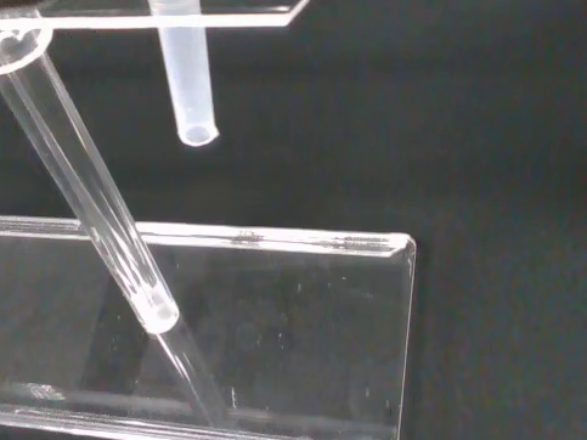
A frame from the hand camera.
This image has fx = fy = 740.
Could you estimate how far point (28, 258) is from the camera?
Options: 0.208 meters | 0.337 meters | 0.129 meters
0.337 meters
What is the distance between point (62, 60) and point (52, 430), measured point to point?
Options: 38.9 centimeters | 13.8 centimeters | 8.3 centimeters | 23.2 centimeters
23.2 centimeters
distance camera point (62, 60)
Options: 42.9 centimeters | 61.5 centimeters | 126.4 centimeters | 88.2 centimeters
42.9 centimeters
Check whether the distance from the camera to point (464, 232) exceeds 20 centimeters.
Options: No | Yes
Yes
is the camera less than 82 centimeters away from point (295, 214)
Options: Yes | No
Yes
